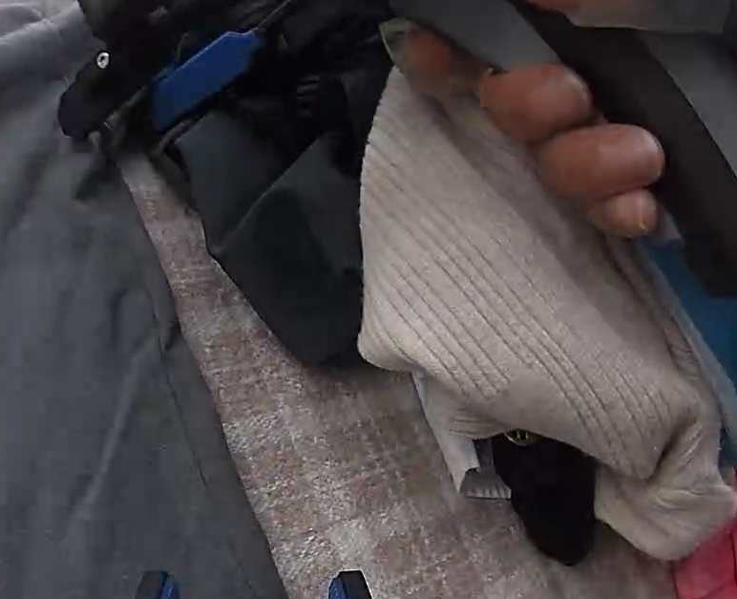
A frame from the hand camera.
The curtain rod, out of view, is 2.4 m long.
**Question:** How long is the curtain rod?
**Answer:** 2.4 m

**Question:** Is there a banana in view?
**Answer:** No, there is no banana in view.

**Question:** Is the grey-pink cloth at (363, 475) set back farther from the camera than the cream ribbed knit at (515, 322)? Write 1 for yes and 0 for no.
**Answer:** 1

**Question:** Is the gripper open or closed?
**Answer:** The gripper is open, with its two tips apart.

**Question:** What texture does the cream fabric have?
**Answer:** It has a ribbed texture with parallel lines.

